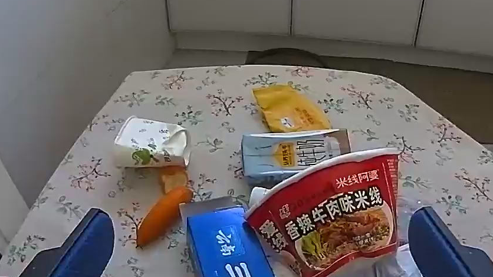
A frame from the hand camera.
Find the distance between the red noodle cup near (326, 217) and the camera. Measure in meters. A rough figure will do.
0.28 m.
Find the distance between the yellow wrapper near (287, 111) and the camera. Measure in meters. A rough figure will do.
0.48 m.
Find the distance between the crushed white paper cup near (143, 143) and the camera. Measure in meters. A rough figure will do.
0.41 m.
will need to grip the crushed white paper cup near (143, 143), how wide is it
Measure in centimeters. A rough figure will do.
About 9 cm, judging by the image.
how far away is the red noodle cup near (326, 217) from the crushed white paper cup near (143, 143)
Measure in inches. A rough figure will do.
approx 9 in
